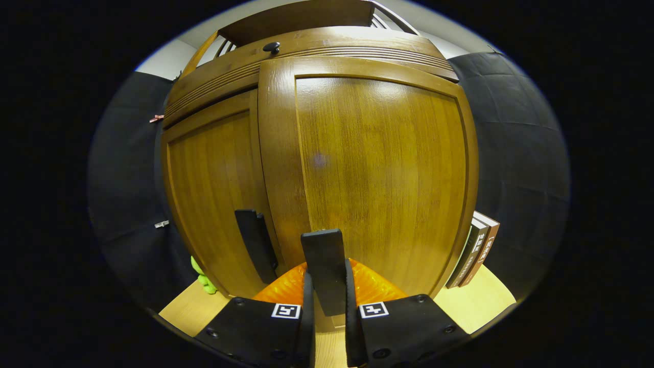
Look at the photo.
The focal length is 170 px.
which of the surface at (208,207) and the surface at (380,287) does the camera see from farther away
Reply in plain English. Between the surface at (380,287) and the surface at (208,207), the one that lies farther from the camera is the surface at (208,207).
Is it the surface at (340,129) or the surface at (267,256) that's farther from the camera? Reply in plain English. Of the surface at (340,129) and the surface at (267,256), the one sitting further away is the surface at (267,256).
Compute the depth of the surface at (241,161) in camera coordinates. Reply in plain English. The range from the camera to the surface at (241,161) is 19.6 centimetres.
